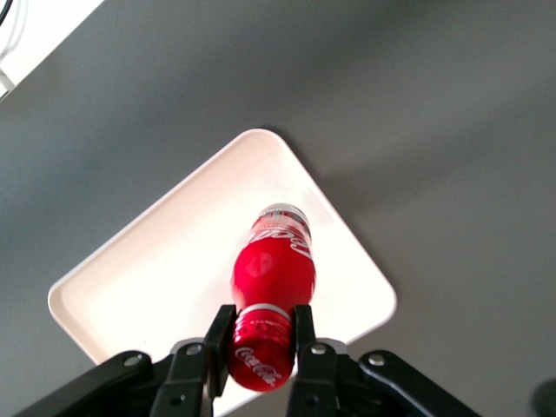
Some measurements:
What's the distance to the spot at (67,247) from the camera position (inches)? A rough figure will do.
15 inches

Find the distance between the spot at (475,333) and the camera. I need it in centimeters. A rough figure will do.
37 centimeters

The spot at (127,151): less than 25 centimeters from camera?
no

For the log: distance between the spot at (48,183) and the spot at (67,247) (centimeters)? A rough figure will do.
8 centimeters

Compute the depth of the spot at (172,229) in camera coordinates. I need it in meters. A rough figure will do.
0.38 meters

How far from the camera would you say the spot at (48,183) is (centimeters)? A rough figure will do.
38 centimeters

